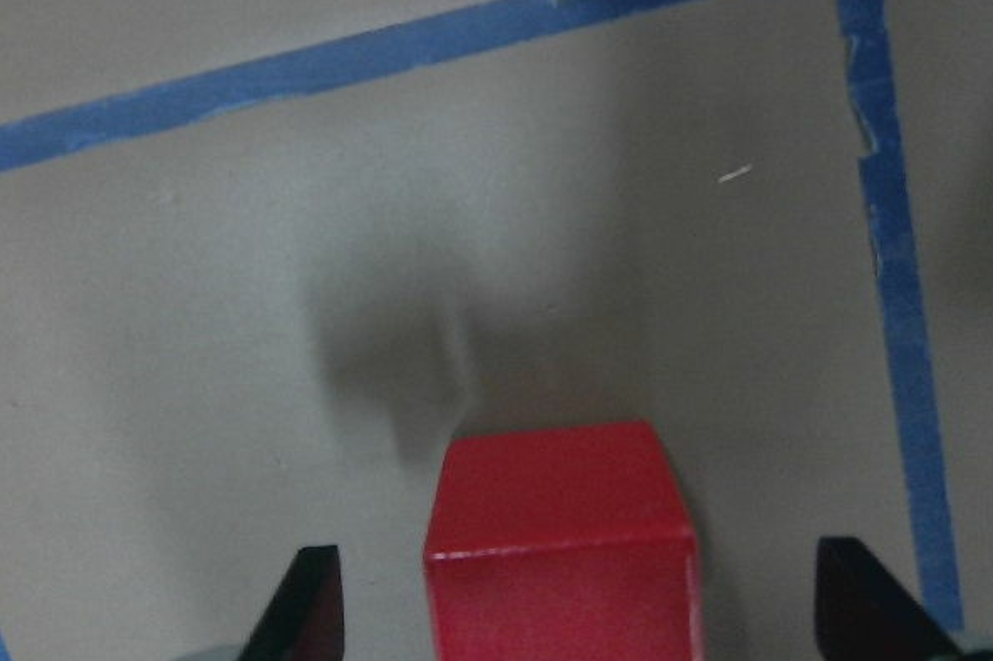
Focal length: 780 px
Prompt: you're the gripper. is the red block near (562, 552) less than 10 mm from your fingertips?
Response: No

